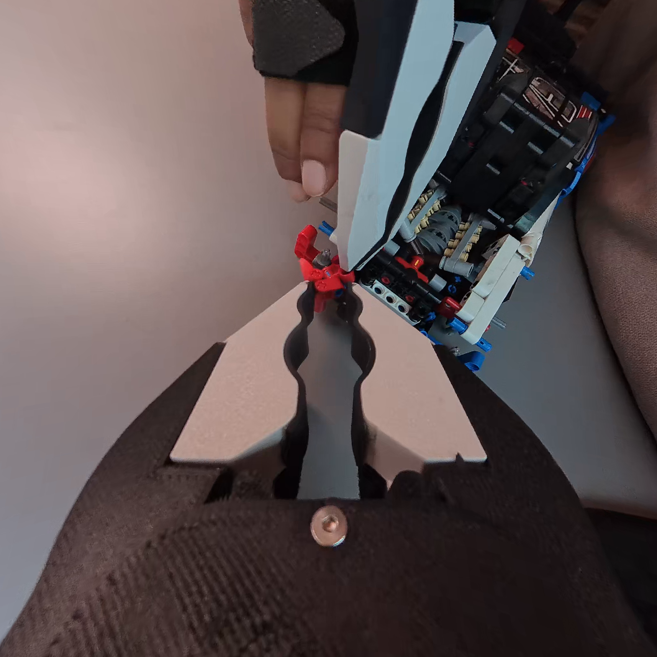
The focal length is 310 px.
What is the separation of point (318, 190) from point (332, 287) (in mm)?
44

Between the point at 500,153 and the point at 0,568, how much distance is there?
26.6 cm

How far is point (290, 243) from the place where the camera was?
183 mm

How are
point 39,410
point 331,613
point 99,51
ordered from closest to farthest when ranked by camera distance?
point 331,613, point 39,410, point 99,51

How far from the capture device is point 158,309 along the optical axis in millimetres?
155

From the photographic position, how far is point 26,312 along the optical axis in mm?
141

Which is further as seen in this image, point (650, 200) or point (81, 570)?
point (650, 200)

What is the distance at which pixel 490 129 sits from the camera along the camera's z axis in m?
0.141

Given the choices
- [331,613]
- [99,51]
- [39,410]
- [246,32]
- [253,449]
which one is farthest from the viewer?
[99,51]

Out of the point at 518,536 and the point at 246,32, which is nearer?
the point at 518,536

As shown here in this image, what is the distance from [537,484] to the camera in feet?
0.201

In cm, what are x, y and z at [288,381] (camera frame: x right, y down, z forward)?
(-1.1, 1.4, 8.3)

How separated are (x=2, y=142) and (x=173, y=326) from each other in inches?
5.34

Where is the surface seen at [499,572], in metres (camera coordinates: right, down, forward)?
(0.025, 0.035, 0.047)

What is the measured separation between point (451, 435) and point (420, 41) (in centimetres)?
10.5

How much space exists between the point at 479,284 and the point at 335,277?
73 millimetres

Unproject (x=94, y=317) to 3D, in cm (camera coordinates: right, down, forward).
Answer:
(-11.1, -0.6, 14.7)

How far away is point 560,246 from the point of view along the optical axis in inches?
9.39

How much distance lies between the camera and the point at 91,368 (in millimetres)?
141

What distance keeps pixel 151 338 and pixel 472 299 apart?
0.518ft

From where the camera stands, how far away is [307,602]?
0.145ft

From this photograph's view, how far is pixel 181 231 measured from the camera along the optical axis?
0.169 metres

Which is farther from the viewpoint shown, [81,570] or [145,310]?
[145,310]
